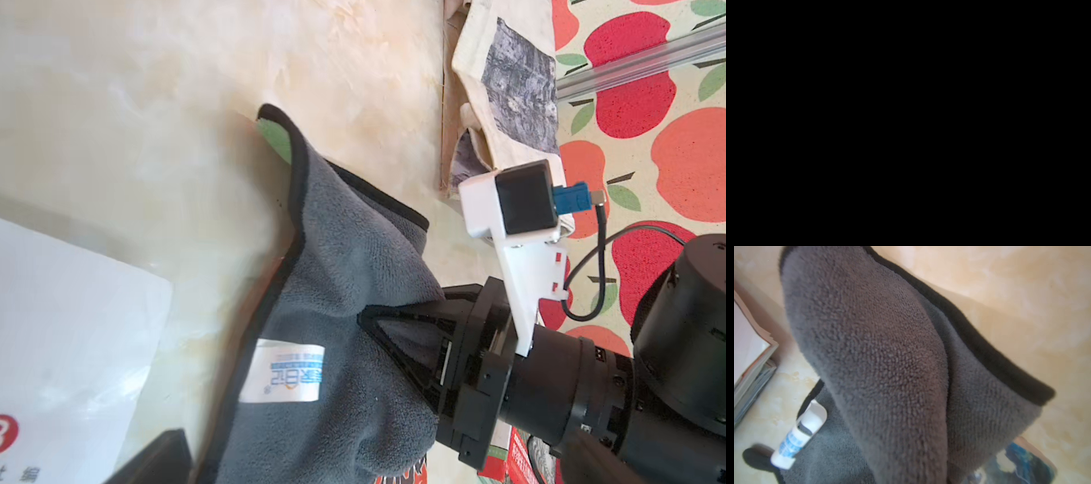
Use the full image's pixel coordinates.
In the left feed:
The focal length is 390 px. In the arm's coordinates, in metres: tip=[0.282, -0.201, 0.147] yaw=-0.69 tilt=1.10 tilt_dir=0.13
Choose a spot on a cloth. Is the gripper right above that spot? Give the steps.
Cloth: at (327, 307)
Going straight down, the gripper lands at: (135, 393)
Gap right in the image ~ 0.090 m
Gap up in the image ~ 0.038 m
Image right, in the arm's axes = (cos(yaw), sin(yaw)) = (cos(-0.69), sin(-0.69)) = (0.771, -0.637)
Image up, in the arm's axes = (-sin(yaw), cos(yaw)) = (0.637, 0.771)
Move = gap right * image right + gap up * image up = 0.090 * (0.771, -0.637) + 0.038 * (0.637, 0.771) = (0.094, -0.028) m
Goal = tip + move = (0.282, -0.201) + (0.094, -0.028) = (0.376, -0.229) m
Distance to move = sqrt(0.094**2 + (-0.028)**2) = 0.098 m
Lined up (within 0.02 m)? 0.098 >= 0.02, so no
